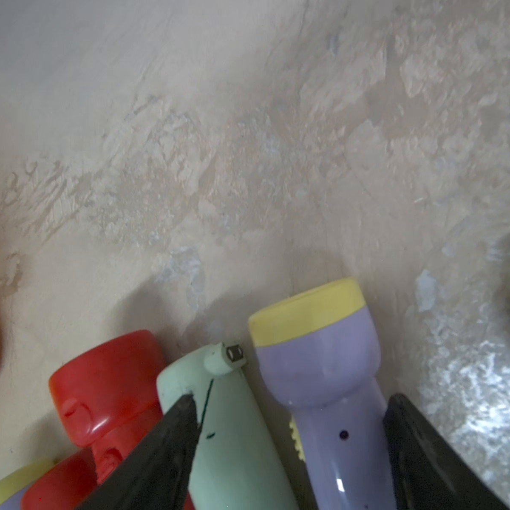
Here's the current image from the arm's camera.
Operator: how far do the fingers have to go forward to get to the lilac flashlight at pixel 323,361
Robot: 7 millimetres ahead.
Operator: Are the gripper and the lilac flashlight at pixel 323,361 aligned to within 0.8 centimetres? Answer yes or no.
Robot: No
